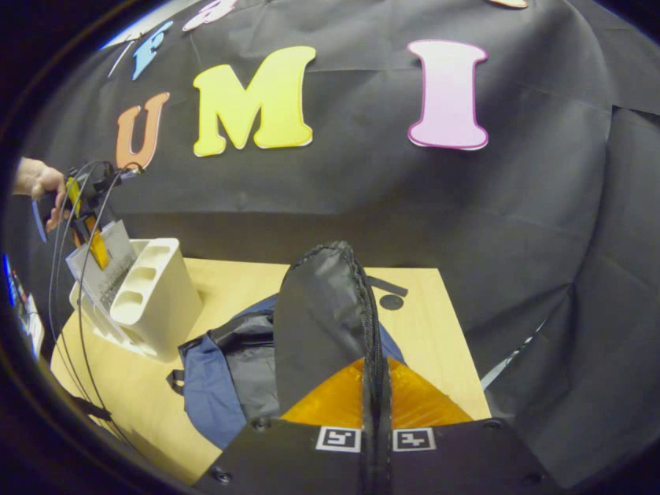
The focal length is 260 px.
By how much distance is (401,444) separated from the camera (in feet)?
0.171

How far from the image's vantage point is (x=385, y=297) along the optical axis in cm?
59.5

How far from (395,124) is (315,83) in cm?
21.5

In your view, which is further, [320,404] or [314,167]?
[314,167]

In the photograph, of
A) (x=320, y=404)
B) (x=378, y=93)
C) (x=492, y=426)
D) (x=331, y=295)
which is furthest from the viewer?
(x=378, y=93)

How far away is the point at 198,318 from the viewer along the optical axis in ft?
1.855

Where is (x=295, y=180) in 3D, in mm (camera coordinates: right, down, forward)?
(-87, -185, 610)

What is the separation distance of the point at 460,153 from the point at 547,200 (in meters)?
0.260

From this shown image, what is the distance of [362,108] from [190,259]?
77.5 cm

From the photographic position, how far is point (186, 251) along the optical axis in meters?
0.838

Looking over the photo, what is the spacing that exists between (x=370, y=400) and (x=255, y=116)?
2.189 ft

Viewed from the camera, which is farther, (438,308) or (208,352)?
(438,308)

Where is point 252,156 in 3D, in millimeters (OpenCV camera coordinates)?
(-204, -263, 605)

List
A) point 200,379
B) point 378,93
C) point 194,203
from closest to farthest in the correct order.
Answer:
point 200,379 → point 378,93 → point 194,203

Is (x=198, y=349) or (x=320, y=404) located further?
(x=198, y=349)

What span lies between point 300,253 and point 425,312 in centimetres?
37.8

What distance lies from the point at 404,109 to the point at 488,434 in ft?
1.893

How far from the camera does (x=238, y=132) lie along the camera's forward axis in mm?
578

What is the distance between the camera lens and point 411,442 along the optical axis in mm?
52

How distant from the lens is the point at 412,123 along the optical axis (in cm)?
46.7

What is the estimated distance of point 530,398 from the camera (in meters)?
0.490

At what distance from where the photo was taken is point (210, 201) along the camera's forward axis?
70.3 centimetres

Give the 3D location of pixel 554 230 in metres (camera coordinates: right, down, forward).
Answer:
(0.561, -0.068, 0.475)
